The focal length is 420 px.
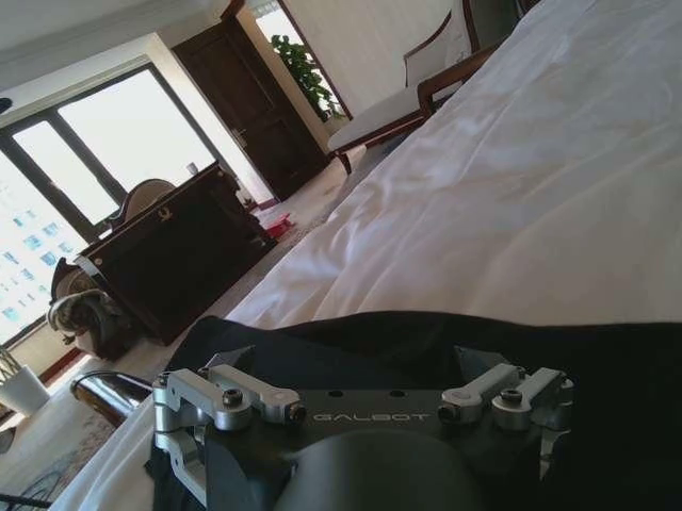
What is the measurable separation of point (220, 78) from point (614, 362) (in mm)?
5002

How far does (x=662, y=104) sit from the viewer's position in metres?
0.340

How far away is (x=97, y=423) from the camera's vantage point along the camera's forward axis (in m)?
2.385

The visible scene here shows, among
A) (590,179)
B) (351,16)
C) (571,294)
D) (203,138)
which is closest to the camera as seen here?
(571,294)

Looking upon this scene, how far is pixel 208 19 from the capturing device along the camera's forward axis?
14.760 ft

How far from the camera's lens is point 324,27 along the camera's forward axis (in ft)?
13.033

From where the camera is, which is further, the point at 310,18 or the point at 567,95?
the point at 310,18

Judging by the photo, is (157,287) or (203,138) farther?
(203,138)

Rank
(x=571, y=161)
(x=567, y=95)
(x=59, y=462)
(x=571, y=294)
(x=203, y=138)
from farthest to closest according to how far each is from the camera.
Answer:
(x=203, y=138) → (x=59, y=462) → (x=567, y=95) → (x=571, y=161) → (x=571, y=294)

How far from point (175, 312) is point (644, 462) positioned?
3.086 meters

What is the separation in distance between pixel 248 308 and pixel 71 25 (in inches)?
177.40

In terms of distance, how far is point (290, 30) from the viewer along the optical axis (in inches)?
187.76

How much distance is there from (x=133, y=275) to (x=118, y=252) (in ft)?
0.605

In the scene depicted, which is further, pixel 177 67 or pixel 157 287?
pixel 177 67

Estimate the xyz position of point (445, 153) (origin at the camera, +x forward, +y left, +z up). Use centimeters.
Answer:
(55.5, -14.6, 14.0)

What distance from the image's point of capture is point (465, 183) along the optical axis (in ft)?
1.375

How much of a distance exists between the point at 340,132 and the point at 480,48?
1.545 m

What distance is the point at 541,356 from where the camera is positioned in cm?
19.8

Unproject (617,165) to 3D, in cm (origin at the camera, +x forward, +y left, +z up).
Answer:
(29.9, -20.3, 6.8)

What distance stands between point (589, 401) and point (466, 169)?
1.039 feet

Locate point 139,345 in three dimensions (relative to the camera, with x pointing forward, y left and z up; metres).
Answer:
(3.274, 1.551, -0.682)

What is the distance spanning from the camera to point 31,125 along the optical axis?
4276 mm

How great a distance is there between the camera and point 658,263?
213 mm
